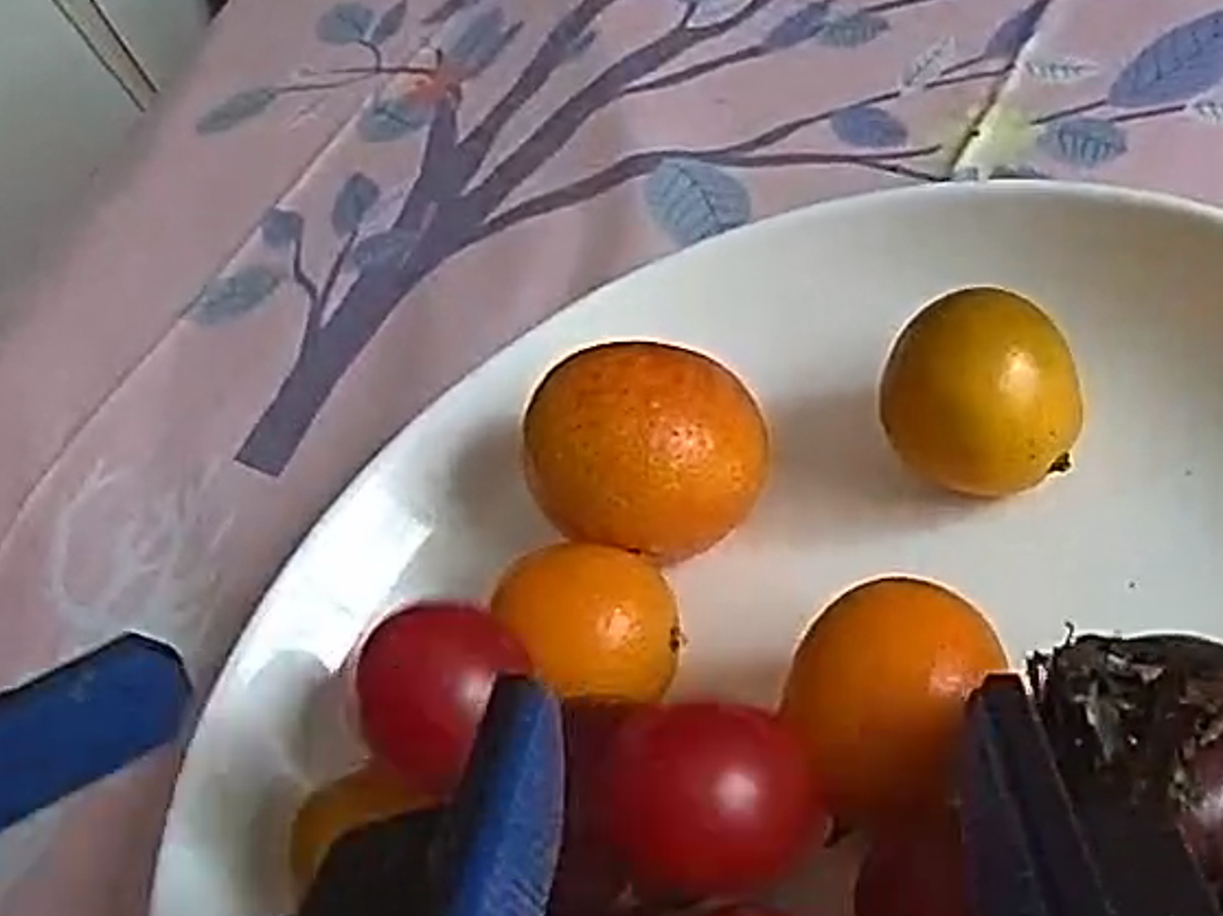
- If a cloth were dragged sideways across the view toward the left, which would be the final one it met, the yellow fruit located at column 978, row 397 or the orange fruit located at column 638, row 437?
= the orange fruit
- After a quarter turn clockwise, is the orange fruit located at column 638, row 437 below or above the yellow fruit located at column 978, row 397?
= above
